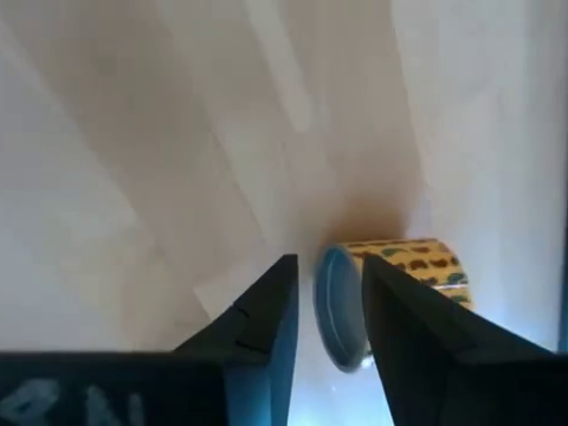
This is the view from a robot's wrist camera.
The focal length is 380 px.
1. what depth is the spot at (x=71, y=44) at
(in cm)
14 cm
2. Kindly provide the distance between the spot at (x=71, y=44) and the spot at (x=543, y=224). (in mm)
301 mm
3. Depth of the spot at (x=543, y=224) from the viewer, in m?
0.27 m
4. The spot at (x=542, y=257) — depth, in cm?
29 cm
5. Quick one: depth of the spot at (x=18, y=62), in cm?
14 cm
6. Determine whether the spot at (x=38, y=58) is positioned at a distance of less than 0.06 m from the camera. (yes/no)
No
